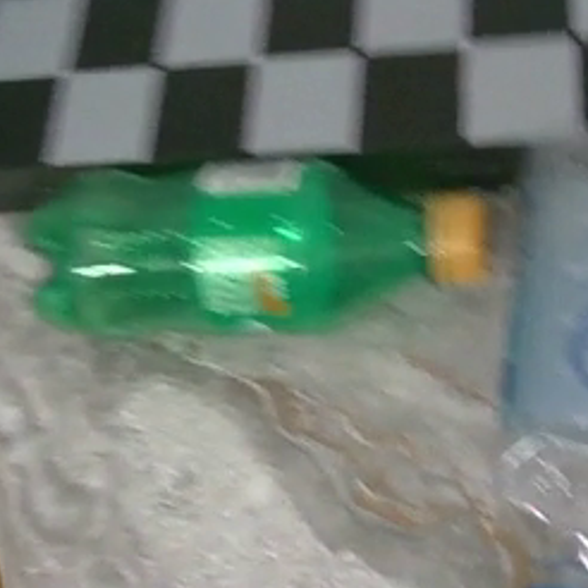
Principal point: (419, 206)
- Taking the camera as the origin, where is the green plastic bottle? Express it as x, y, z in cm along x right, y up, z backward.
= (-6.0, -1.3, -30.3)
